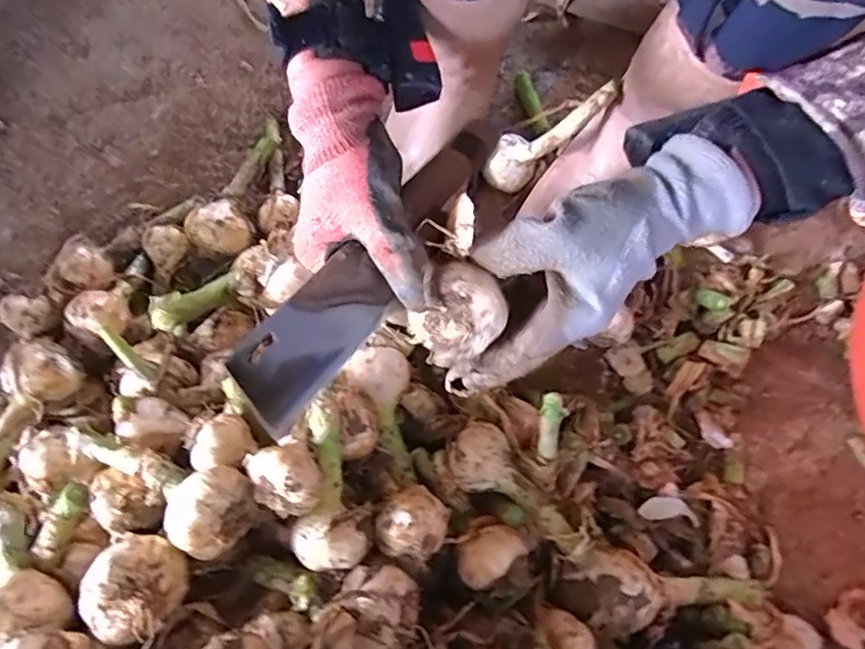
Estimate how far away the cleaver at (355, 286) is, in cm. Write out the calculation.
Opposite edges: (479, 135), (250, 405)
Real size: about 20.6 cm
Size in the image = sqrt((479 - 250)^2 + (405 - 135)^2) = 354 px
Focal length: about 540 px
Depth = focal length * real size / size in the image = 540 * 20.6 / 354 = 31.4 cm
